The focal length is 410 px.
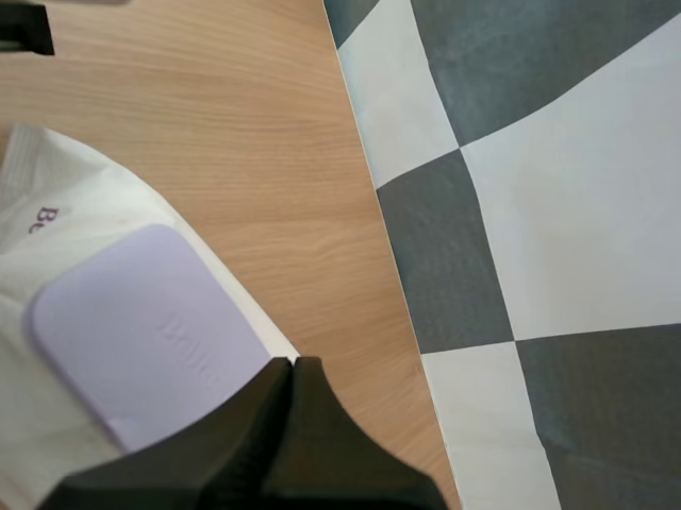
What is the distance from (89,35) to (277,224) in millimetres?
163

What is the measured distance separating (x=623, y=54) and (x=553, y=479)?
0.925ft

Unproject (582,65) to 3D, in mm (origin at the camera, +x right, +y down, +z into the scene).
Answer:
(151, -122, 256)

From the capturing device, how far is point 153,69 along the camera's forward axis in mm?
270

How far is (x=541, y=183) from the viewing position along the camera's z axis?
0.930ft

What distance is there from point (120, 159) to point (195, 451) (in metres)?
0.227

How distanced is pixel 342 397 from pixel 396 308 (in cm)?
9.7

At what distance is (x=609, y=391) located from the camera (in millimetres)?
249

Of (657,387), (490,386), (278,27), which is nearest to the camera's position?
(657,387)

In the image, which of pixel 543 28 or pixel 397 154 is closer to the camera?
pixel 543 28

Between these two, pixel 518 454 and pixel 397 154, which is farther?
pixel 397 154

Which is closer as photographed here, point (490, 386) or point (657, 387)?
point (657, 387)

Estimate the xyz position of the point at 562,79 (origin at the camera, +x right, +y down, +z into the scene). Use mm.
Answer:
(143, -118, 267)

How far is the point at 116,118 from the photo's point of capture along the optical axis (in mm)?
246

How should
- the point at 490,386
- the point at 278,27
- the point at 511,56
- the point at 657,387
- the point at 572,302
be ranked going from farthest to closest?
the point at 278,27 → the point at 490,386 → the point at 511,56 → the point at 572,302 → the point at 657,387

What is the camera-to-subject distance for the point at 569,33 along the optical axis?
0.260 m

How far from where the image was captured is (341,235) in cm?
34.0

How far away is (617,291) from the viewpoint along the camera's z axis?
0.240 metres

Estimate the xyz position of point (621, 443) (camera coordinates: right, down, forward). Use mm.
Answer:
(167, 110, 244)

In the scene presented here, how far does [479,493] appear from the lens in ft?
1.105

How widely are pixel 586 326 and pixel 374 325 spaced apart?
152 millimetres

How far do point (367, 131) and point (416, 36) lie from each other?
3.49 inches

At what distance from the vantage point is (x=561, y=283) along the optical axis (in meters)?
0.275
